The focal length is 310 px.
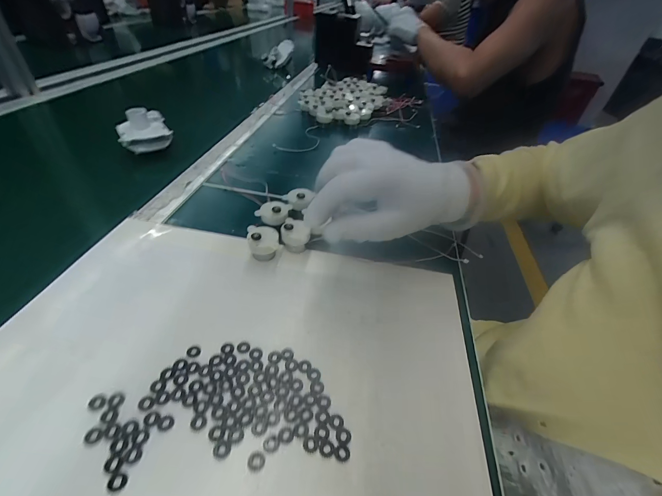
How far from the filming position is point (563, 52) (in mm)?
783

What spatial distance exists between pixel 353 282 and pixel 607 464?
21.7cm

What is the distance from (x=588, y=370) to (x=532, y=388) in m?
0.041

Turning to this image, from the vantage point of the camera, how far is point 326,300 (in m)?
0.301

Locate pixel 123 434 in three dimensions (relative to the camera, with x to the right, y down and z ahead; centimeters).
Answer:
(-13.7, 12.3, 20.4)

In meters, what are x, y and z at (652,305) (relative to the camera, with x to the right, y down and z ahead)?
(0.181, 0.032, 0.174)

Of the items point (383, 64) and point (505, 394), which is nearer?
point (505, 394)

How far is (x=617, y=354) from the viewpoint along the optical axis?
0.181 metres

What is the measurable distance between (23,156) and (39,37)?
521mm

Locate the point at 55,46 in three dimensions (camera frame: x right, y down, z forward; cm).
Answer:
(-83.1, -61.0, 93.4)

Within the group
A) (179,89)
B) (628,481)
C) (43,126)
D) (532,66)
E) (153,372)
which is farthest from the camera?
(179,89)

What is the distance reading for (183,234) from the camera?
0.354 meters

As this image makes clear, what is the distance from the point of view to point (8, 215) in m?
0.713

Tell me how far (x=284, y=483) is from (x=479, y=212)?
0.283 m

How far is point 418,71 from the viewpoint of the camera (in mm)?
1027

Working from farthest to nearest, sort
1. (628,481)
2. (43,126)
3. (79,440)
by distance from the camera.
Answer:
(43,126) → (79,440) → (628,481)

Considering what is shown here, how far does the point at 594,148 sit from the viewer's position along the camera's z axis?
27.7 cm

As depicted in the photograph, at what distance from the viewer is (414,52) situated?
918mm

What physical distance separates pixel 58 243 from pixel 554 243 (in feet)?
3.523

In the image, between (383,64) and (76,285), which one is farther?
(383,64)

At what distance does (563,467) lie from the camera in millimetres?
198

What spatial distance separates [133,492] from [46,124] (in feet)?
2.582

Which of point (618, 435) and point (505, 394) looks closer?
point (618, 435)
